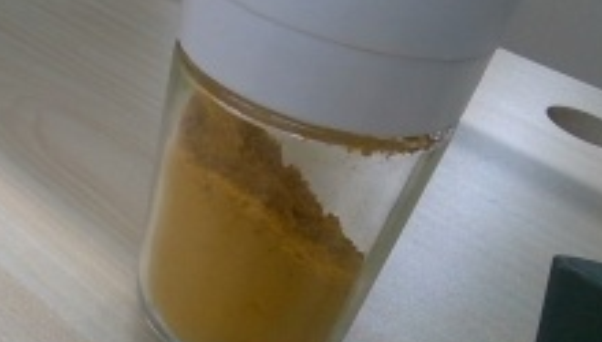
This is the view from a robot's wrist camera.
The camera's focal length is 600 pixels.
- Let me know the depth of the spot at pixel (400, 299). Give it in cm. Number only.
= 18.7
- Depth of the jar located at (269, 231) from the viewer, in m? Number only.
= 0.111
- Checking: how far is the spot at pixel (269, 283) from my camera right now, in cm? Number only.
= 11.7
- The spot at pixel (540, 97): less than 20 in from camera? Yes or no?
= Yes
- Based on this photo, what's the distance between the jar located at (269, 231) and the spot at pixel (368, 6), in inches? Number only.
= 1.7
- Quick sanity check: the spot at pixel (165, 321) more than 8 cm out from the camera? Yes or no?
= Yes
